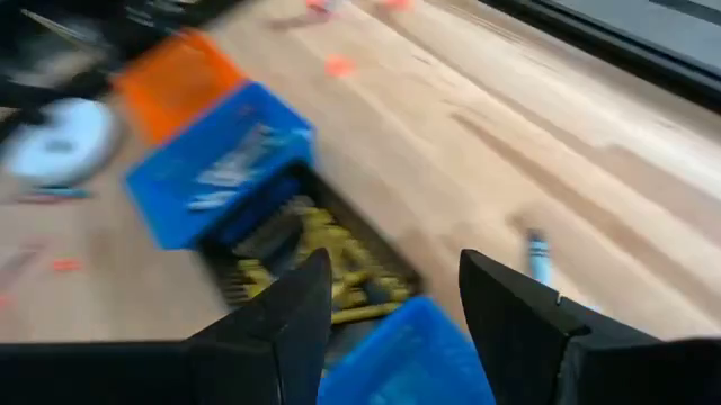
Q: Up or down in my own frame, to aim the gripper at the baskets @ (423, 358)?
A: Move down.
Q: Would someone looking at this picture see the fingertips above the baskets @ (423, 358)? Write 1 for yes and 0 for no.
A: 1.
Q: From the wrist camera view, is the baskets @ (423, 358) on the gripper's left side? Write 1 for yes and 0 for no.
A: 0
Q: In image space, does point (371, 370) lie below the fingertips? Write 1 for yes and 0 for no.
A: 1.
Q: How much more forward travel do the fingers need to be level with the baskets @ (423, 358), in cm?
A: Close to 9.5 cm.
